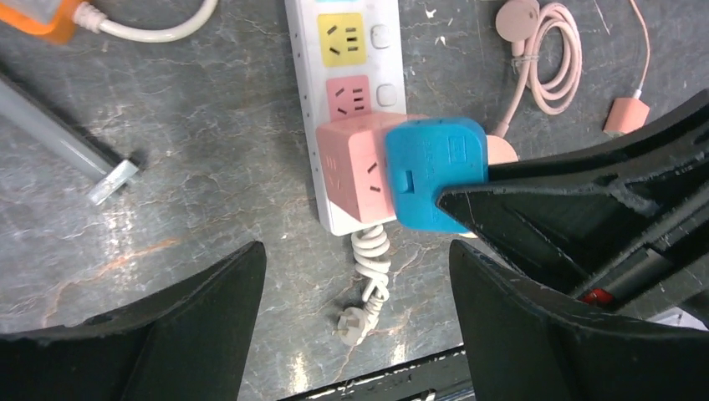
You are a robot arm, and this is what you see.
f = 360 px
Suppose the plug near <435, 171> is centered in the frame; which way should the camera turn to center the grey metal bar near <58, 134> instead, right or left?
left

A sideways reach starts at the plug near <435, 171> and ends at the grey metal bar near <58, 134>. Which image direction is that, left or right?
left

